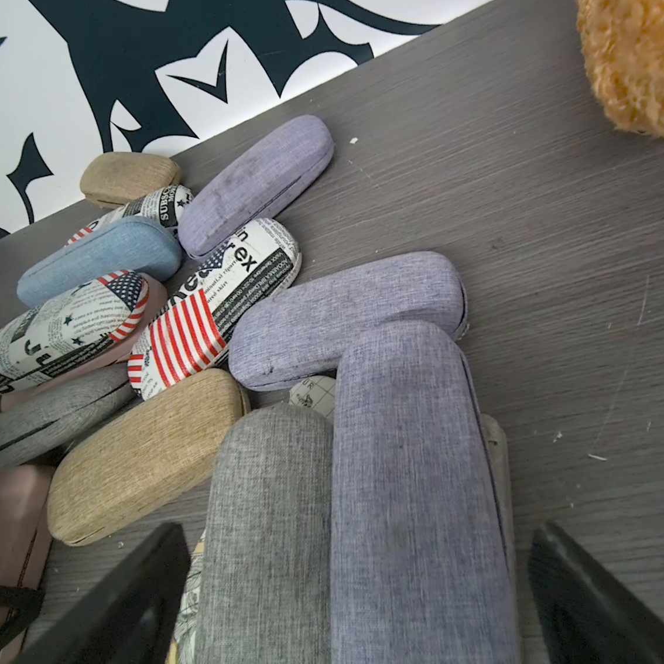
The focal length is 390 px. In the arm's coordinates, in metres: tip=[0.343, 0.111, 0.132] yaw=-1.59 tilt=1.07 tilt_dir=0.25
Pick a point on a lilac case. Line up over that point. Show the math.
Lilac case: at (406, 478)
Where the gripper would land: (429, 550)
Offset right in the picture ≈ -0.007 m
Offset up in the picture ≈ 0.022 m
Picture right, in the arm's axes = (cos(yaw), sin(yaw)) = (cos(-1.59), sin(-1.59)) = (-0.019, -1.000)
Picture up, in the arm's axes = (-sin(yaw), cos(yaw)) = (1.000, -0.019)
Move = offset right · picture right + offset up · picture up = -0.007 · (-0.019, -1.000) + 0.022 · (1.000, -0.019) = (0.022, 0.007) m
Target = tip + move = (0.343, 0.111) + (0.022, 0.007) = (0.365, 0.118) m
Length of the move = √(0.022² + 0.007²) = 0.023 m
Already lined up (within 0.02 m)? 0.023 ≥ 0.02, so no
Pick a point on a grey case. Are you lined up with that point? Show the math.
Grey case: at (272, 508)
Where the gripper would land: (429, 550)
Offset right in the picture ≈ -0.064 m
Offset up in the picture ≈ 0.014 m
Picture right, in the arm's axes = (cos(yaw), sin(yaw)) = (cos(-1.59), sin(-1.59)) = (-0.019, -1.000)
Picture up, in the arm's axes = (-sin(yaw), cos(yaw)) = (1.000, -0.019)
Move = offset right · picture right + offset up · picture up = -0.064 · (-0.019, -1.000) + 0.014 · (1.000, -0.019) = (0.015, 0.064) m
Target = tip + move = (0.343, 0.111) + (0.015, 0.064) = (0.358, 0.175) m
Length of the move = √(0.015² + 0.064²) = 0.066 m
Lined up (within 0.02 m)? 0.066 ≥ 0.02, so no
